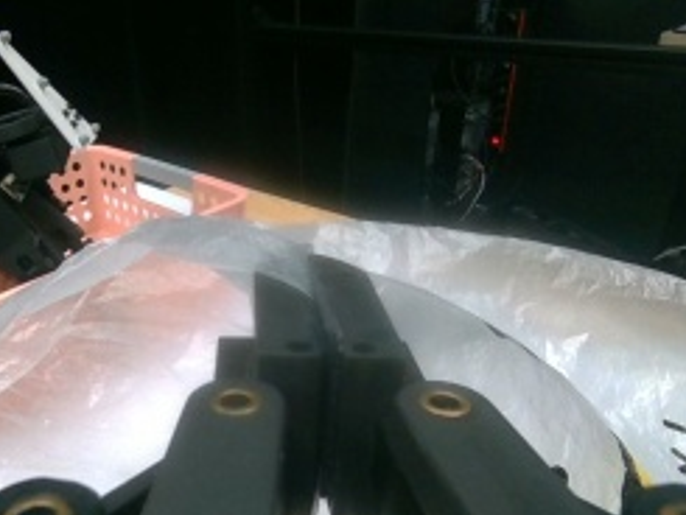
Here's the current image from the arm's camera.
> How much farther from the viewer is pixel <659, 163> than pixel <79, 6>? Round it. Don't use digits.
forty-seven centimetres
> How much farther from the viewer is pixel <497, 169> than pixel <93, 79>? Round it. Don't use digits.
seventy-seven centimetres
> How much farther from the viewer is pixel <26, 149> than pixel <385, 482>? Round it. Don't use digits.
twenty-three centimetres
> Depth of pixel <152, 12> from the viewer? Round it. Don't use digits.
one hundred thirty-five centimetres
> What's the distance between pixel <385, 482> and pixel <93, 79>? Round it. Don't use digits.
one hundred thirty-six centimetres
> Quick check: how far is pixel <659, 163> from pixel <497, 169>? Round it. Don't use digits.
forty-nine centimetres
